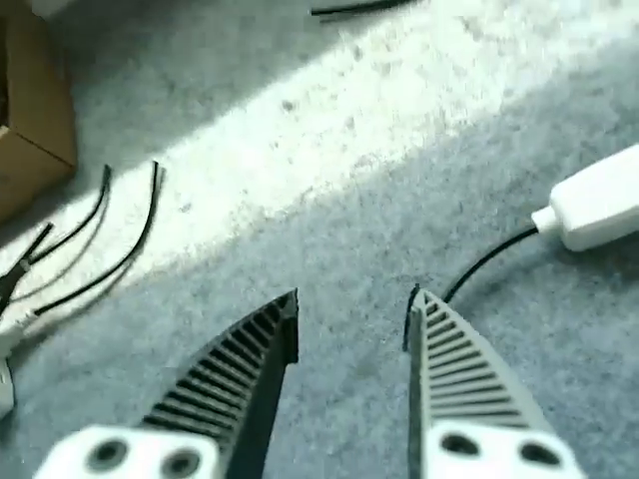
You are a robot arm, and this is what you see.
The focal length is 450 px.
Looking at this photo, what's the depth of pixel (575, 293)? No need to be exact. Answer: 17 cm.
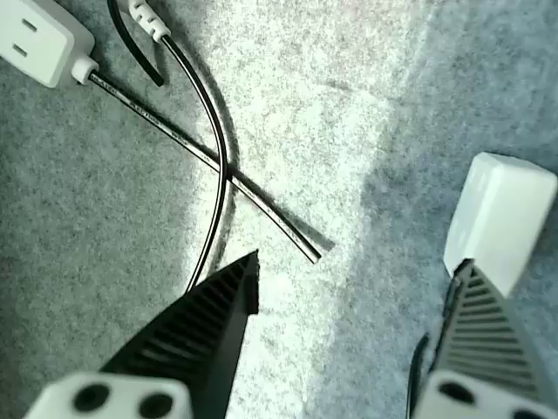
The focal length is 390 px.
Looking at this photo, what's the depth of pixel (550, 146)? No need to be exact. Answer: 15 cm.
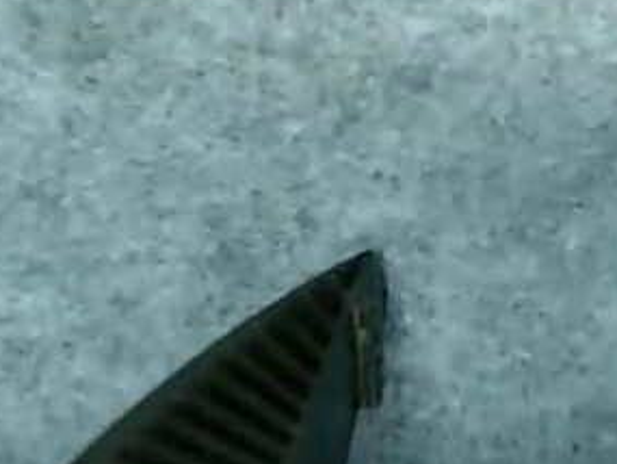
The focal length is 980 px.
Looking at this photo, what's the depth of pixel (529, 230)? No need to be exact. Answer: 11 cm.
